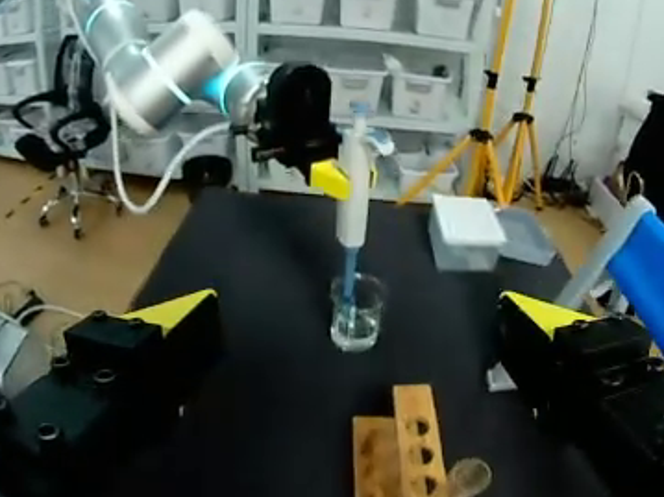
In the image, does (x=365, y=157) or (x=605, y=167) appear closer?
(x=365, y=157)

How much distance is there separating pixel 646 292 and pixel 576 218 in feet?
7.477

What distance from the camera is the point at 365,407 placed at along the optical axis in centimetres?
42.2

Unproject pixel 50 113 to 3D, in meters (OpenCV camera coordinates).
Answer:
(-1.756, -0.699, 1.842)

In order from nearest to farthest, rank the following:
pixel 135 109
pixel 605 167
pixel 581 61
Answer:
pixel 135 109
pixel 581 61
pixel 605 167

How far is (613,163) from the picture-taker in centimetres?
221.3

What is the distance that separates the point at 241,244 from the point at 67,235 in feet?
5.408

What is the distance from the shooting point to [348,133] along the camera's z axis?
323 mm

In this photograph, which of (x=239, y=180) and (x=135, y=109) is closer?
(x=135, y=109)

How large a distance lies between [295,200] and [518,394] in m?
0.533

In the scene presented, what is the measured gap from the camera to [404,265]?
623 mm

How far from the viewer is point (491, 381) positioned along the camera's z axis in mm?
431

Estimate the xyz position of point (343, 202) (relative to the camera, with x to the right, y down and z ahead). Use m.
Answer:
(0.010, -0.043, 0.365)

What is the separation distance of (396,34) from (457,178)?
2.815ft

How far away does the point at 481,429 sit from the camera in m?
0.390

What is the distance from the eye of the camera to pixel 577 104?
6.883ft

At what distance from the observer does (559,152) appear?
7.578ft

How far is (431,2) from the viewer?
142.2 centimetres

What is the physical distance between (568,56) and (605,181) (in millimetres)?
854

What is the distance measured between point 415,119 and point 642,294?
1.706 m

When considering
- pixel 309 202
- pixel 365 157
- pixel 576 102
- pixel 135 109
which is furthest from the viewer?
pixel 576 102

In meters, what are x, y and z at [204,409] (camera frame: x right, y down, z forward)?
(-0.143, 0.188, 0.402)
